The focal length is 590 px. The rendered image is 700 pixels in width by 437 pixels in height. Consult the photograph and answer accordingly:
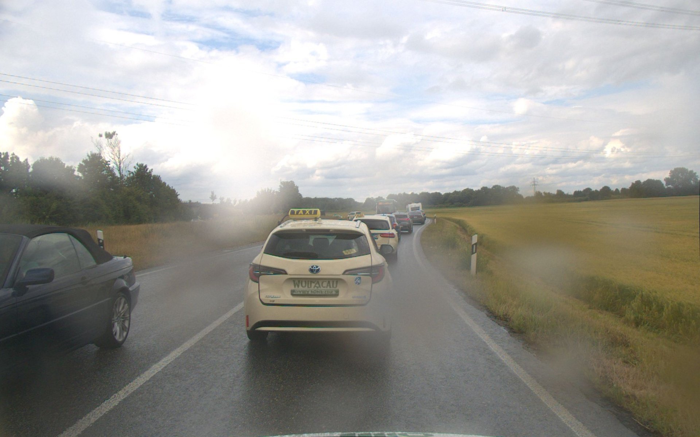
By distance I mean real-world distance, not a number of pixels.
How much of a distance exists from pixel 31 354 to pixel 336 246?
4164 mm

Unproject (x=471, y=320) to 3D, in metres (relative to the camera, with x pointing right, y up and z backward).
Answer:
(1.75, -1.51, -8.86)

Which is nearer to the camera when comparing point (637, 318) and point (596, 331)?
point (596, 331)

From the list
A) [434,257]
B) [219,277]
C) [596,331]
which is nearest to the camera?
[596,331]

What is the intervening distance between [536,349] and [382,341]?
1.90m

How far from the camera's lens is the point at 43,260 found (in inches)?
285

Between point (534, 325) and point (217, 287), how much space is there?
6.95 m

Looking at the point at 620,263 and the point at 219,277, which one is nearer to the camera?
the point at 219,277

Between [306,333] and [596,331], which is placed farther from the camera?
[596,331]

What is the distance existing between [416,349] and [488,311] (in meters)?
3.30

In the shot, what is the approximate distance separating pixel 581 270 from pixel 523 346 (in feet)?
40.7

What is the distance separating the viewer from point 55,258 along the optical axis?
630cm

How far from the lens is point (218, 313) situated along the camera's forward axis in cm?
932

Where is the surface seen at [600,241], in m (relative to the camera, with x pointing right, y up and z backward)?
(13.54, -1.43, -32.55)

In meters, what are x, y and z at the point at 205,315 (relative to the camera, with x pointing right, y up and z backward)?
(-2.28, -1.45, -8.93)

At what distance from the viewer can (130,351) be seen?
6616 millimetres

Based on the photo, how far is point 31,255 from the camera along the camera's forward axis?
23.1 feet

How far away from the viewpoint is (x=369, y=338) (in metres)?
6.33

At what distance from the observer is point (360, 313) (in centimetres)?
611

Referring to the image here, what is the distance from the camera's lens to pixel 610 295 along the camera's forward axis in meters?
15.1

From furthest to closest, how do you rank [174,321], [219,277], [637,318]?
[219,277] → [637,318] → [174,321]

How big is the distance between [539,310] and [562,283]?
10.0 meters

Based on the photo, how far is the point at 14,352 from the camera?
4592 millimetres
